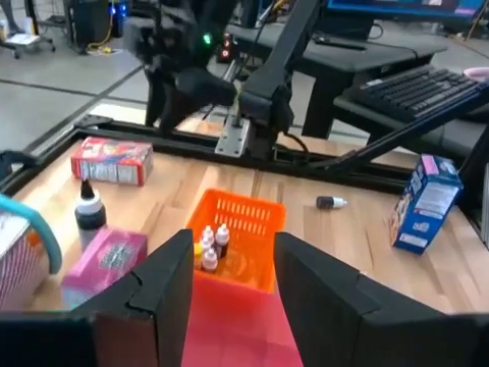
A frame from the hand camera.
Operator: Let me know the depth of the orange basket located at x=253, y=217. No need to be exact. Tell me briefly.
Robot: The range from the camera to the orange basket located at x=253, y=217 is 46 centimetres.
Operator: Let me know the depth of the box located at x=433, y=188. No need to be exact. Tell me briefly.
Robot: The range from the camera to the box located at x=433, y=188 is 42 centimetres.
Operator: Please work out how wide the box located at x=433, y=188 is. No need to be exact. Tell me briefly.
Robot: Measured across, the box located at x=433, y=188 comes to 6 centimetres.
